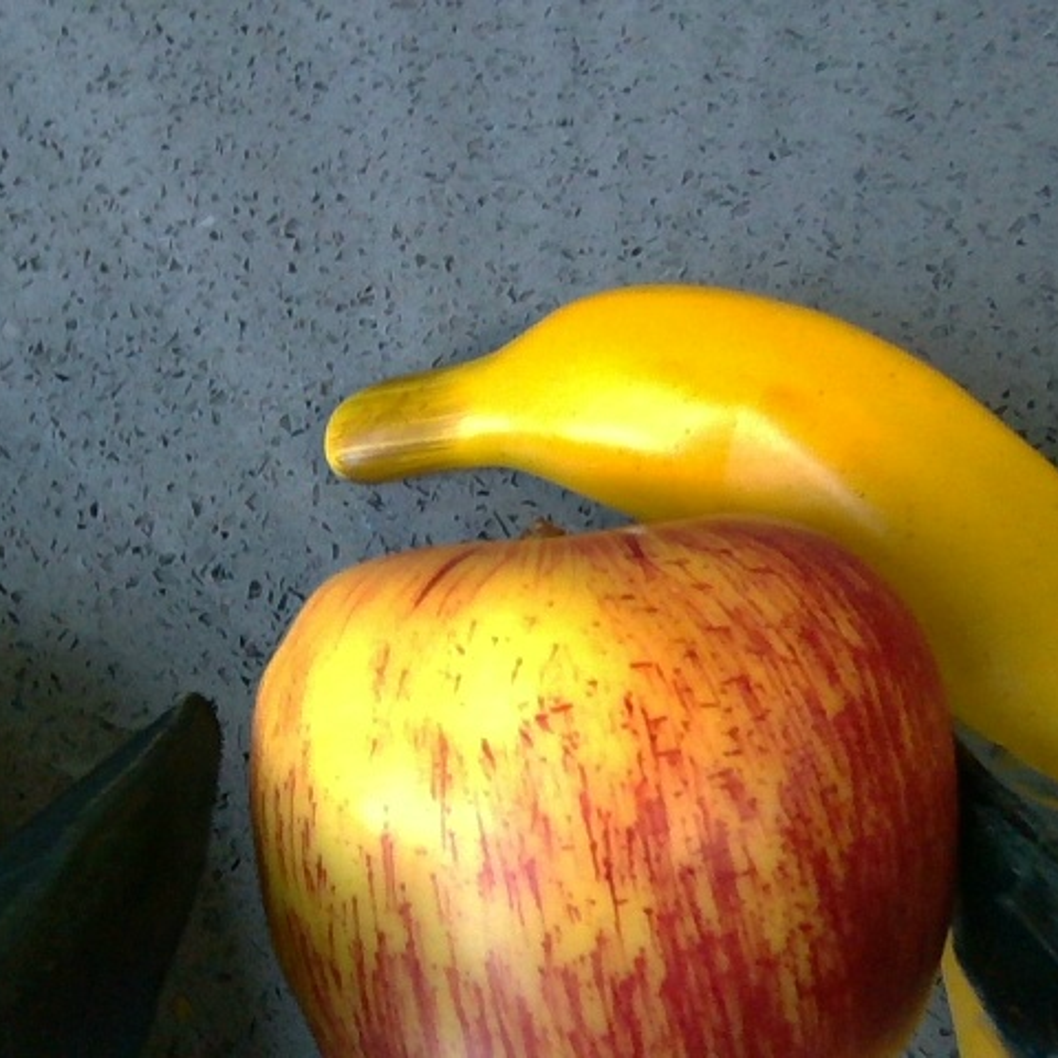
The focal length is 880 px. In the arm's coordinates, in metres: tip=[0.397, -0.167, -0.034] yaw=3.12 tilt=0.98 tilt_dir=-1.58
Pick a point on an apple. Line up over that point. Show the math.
Apple: pixel (598, 792)
Spot straight below the gripper: (549, 727)
Offset right in the picture ~ 0.000 m
Offset up in the picture ~ -0.013 m
Picture right, in the arm's axes = (cos(yaw), sin(yaw)) = (cos(3.12), sin(3.12)) = (-1.000, 0.022)
Picture up, in the arm's axes = (-sin(yaw), cos(yaw)) = (-0.022, -1.000)
Move = offset right * picture right + offset up * picture up = 0.000 * (-1.000, 0.022) + (-0.013) * (-0.022, -1.000) = (0.000, 0.013) m
Goal = tip + move = (0.397, -0.167) + (0.000, 0.013) = (0.397, -0.154) m
Length of the move = sqrt(0.000**2 + 0.013**2) = 0.013 m
Already lined up (within 0.02 m)? 0.013 < 0.02, so yes
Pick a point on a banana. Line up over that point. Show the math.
Banana: pixel (666, 402)
Spot straight below the gripper: (549, 727)
Offset right in the picture ~ 0.018 m
Offset up in the picture ~ 0.047 m
Picture right, in the arm's axes = (cos(yaw), sin(yaw)) = (cos(3.12), sin(3.12)) = (-1.000, 0.022)
Picture up, in the arm's axes = (-sin(yaw), cos(yaw)) = (-0.022, -1.000)
Move = offset right * picture right + offset up * picture up = 0.018 * (-1.000, 0.022) + 0.047 * (-0.022, -1.000) = (-0.019, -0.047) m
Goal = tip + move = (0.397, -0.167) + (-0.019, -0.047) = (0.378, -0.214) m
Length of the move = sqrt((-0.019)**2 + (-0.047)**2) = 0.051 m
Already lined up (within 0.02 m)? 0.051 >= 0.02, so no
